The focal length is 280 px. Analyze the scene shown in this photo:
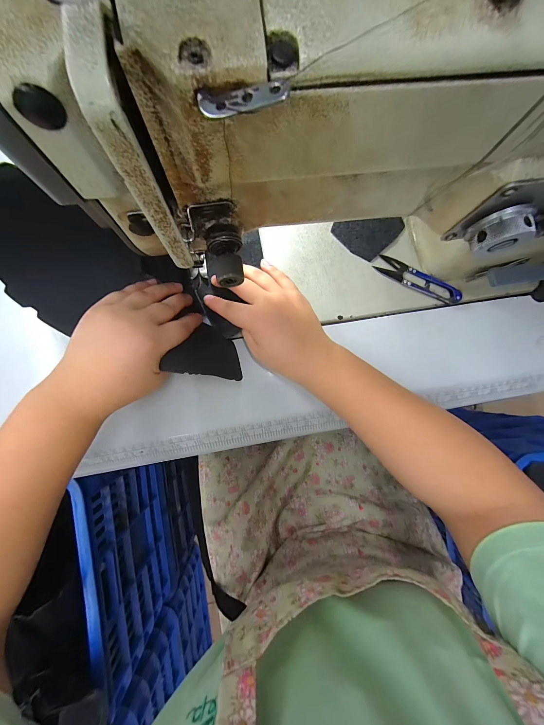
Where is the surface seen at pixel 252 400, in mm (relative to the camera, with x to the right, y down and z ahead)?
(-21, 42, 307)

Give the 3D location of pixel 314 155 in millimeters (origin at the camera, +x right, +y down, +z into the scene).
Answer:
(19, -95, 126)

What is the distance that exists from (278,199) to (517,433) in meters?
0.793

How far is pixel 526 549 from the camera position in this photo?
189 millimetres

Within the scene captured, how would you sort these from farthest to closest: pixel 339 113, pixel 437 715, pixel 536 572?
pixel 536 572, pixel 437 715, pixel 339 113

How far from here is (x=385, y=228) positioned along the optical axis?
1.071 feet

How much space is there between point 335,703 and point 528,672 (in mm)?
111

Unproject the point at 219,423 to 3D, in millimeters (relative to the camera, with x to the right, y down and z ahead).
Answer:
(-58, 67, 306)

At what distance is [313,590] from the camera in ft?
0.705

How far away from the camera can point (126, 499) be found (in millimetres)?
560

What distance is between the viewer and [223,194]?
0.157 m

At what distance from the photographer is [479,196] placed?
17.1cm

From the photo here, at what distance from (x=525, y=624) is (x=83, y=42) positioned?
335mm

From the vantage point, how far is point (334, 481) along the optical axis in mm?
457

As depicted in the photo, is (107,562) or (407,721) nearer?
(407,721)

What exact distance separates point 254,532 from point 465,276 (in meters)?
0.457

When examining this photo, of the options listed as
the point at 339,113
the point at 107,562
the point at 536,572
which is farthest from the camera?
the point at 107,562

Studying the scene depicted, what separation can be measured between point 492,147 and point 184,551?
96.9 centimetres

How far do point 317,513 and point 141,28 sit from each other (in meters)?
0.509

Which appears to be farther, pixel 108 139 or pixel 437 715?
pixel 437 715

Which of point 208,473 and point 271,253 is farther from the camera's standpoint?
point 208,473

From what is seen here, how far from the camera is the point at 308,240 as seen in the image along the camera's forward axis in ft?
1.073

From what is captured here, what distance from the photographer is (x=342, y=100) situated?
0.105m
